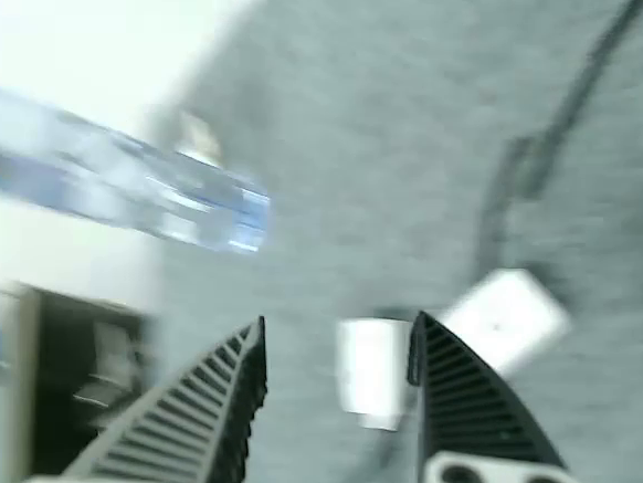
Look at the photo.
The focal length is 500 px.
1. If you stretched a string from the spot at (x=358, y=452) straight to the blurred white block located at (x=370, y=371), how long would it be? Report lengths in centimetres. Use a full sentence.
The distance of the spot at (x=358, y=452) from the blurred white block located at (x=370, y=371) is about 5.4 cm.
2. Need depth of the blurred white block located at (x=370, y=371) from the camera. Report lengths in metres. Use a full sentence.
The range from the camera to the blurred white block located at (x=370, y=371) is 0.263 m.
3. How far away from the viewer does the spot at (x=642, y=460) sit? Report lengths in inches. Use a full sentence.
Along the camera's viewing axis, the spot at (x=642, y=460) is 7.1 in out.
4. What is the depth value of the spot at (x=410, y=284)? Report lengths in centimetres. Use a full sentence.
Along the camera's viewing axis, the spot at (x=410, y=284) is 26.7 cm out.
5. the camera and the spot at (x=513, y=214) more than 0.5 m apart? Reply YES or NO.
NO.
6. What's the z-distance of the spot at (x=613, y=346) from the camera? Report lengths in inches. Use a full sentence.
From where the picture was taken, the spot at (x=613, y=346) is about 7.6 in away.
